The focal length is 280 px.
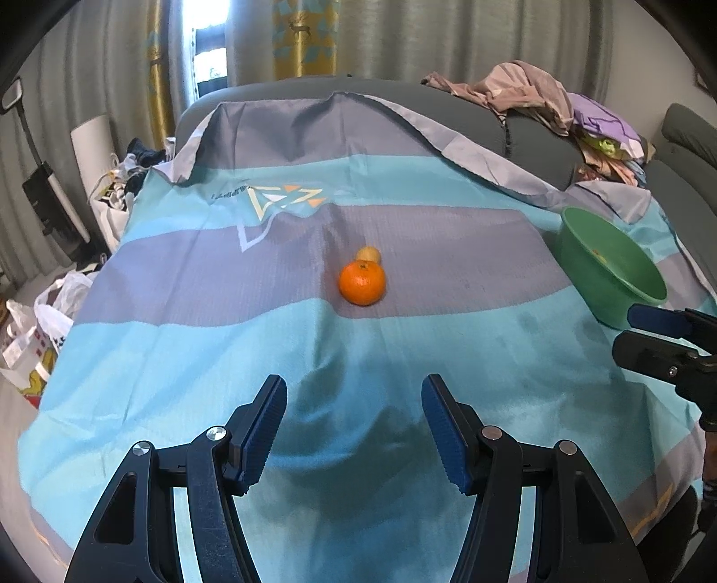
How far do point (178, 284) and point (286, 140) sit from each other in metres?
0.367

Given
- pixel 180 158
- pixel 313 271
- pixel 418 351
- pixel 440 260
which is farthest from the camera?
pixel 180 158

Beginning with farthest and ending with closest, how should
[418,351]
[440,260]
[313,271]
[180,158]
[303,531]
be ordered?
[180,158], [440,260], [313,271], [418,351], [303,531]

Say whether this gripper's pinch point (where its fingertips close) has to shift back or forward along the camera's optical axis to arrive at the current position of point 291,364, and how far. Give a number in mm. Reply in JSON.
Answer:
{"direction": "forward", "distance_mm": 53}

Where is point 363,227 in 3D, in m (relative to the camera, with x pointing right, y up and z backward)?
(0.007, 0.096, -0.322)

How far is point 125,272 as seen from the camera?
270 millimetres

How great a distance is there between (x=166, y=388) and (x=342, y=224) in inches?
9.83

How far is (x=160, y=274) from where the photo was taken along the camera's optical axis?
0.881ft

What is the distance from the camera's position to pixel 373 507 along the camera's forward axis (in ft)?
0.426

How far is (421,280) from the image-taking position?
0.282 metres

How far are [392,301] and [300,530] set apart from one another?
20.6cm

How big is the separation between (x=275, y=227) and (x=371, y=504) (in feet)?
0.992

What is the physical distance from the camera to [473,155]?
0.472m

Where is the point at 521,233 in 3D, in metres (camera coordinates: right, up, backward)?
(0.224, 0.101, -0.321)

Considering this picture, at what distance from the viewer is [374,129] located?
0.470m

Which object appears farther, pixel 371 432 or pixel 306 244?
pixel 306 244

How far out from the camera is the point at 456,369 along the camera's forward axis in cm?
21.0

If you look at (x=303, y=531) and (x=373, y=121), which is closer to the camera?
(x=303, y=531)

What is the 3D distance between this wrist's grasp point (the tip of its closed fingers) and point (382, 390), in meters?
0.056

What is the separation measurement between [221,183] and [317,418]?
48.1cm

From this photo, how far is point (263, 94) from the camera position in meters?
0.413

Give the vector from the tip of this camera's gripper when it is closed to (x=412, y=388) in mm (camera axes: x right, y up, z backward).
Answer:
(41, -24, -64)

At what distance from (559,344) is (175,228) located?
50.2cm

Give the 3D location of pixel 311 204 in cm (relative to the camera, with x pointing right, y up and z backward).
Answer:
(-6.4, 14.3, -36.1)

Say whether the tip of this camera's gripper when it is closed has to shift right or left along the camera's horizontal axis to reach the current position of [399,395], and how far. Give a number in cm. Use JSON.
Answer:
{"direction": "right", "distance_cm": 2.8}

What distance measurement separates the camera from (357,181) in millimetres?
449

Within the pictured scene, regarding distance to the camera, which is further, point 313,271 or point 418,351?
point 313,271
